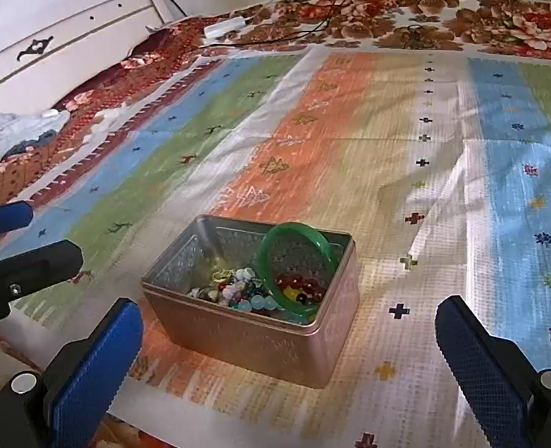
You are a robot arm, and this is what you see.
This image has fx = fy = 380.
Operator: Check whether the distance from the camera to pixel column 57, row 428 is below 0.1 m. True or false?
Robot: True.
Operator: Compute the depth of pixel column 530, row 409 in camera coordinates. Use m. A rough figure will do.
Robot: Approximately 0.06 m.
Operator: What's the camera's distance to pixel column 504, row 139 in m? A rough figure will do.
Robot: Approximately 0.44 m.
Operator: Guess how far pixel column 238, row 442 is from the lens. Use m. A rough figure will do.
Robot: Approximately 0.23 m.
